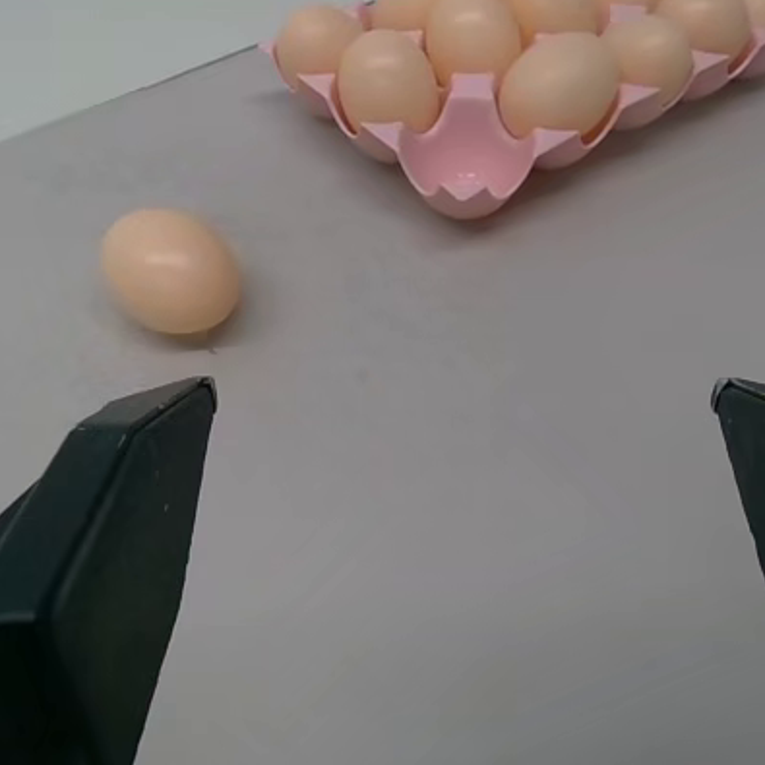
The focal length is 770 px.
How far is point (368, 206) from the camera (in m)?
0.299
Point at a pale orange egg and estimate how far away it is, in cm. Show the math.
Pixel: (386, 82)
Edge pixels: (337, 80), (434, 80)
Apparent size = 434 − 337 = 97 px
Real size ≈ 3.7 cm
Depth = focal length × real size / apparent size = 770 × 3.7 / 97 = 29.4 cm
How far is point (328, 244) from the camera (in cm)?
28.4
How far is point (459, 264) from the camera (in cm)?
27.6
